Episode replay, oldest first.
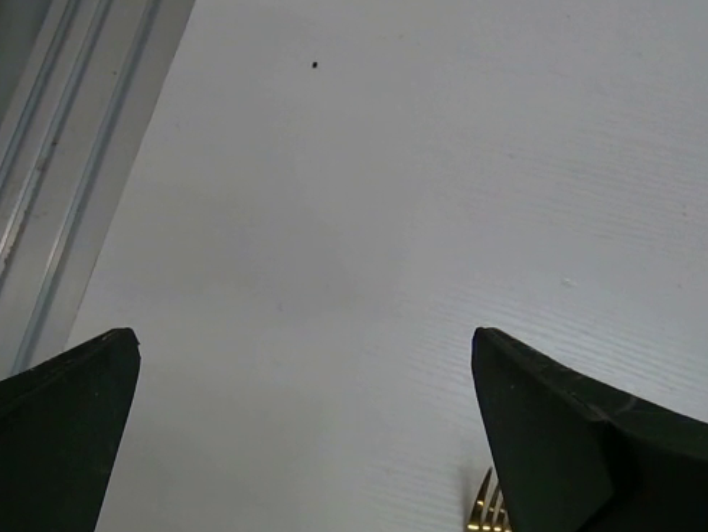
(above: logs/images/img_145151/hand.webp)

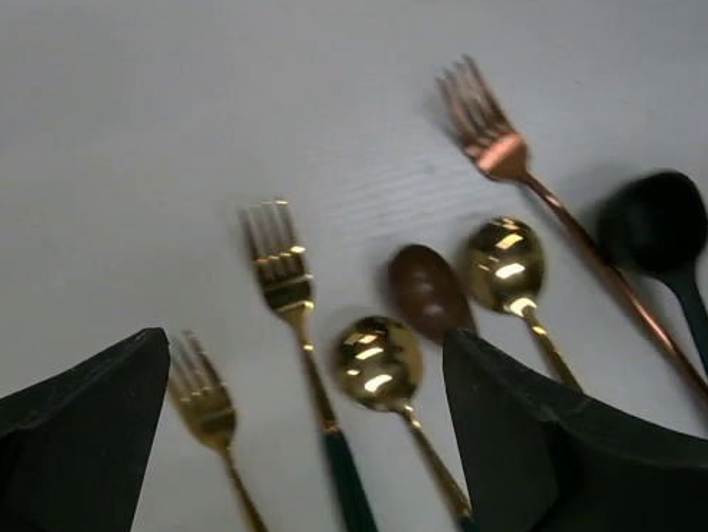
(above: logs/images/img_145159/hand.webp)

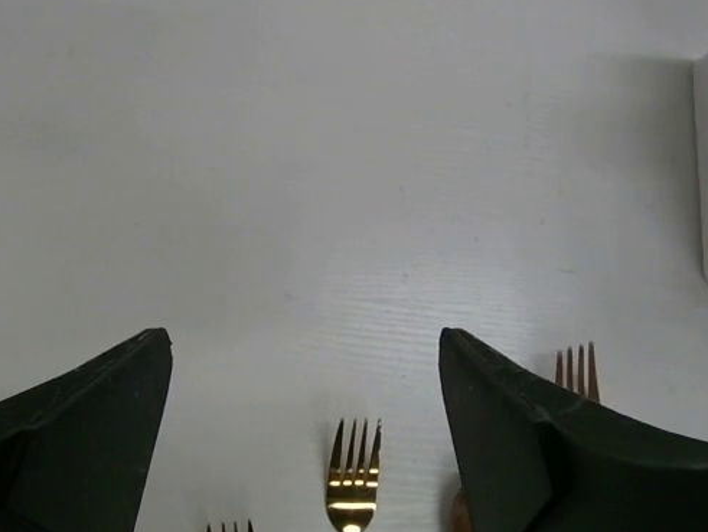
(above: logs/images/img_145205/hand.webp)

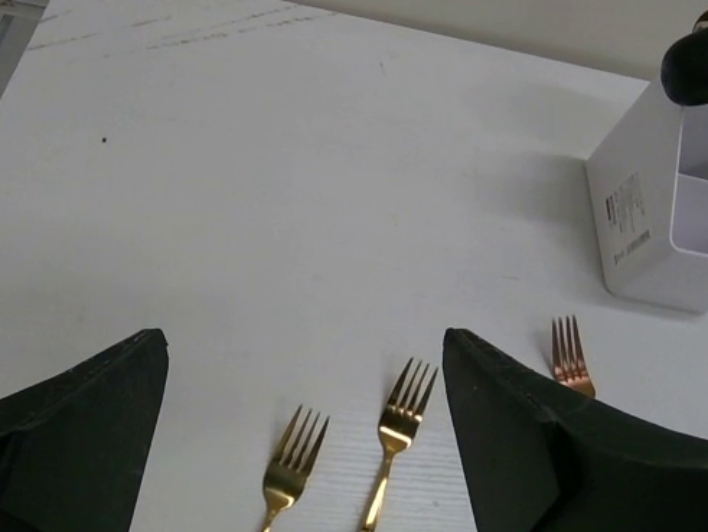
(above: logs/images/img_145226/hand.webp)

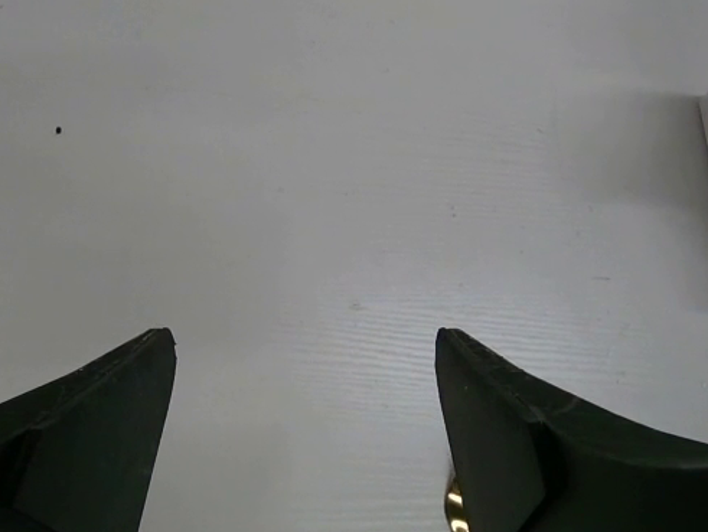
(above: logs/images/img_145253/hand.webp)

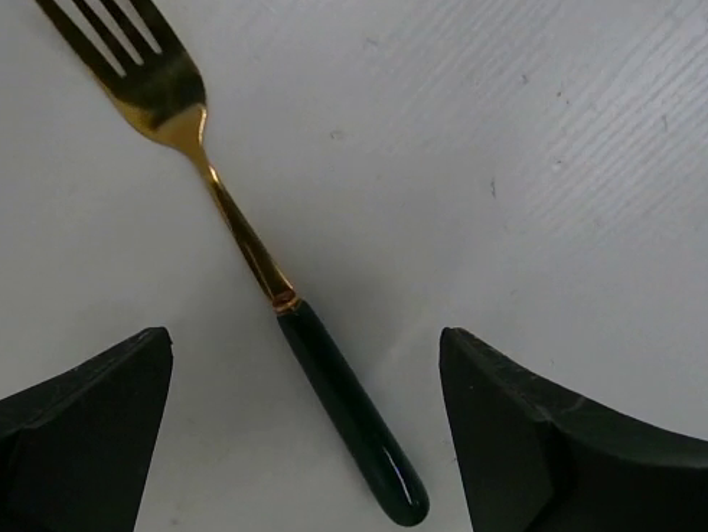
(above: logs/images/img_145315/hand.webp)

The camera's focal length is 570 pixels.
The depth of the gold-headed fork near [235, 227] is 15.6 centimeters.
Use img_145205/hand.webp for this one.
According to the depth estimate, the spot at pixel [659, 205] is 32.6 centimeters from the camera.
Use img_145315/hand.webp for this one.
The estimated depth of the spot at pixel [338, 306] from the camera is 16.6 centimeters.
